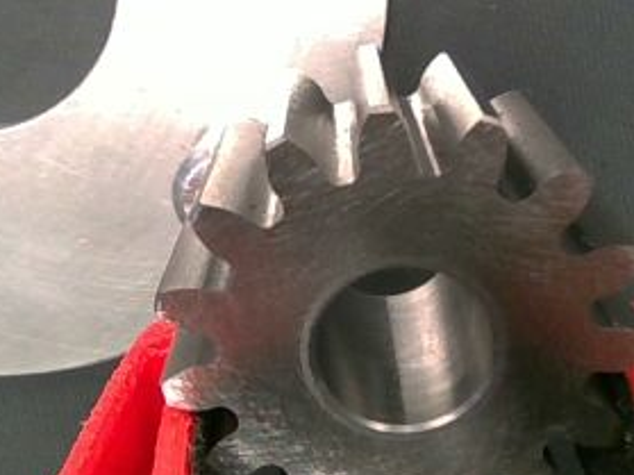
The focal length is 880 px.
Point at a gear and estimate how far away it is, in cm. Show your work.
Position in the image: (444, 367)
Endpoints: (237, 417), (590, 185)
Apparent size = √((590 − 237)² + (417 − 185)²) = 422 px
Actual size ≈ 3.5 cm
Depth = focal length × actual size ÷ apparent size = 880 × 3.5 ÷ 422 = 7.3 cm
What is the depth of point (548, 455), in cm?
7.7
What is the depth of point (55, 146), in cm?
14.6
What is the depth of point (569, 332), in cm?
7.3
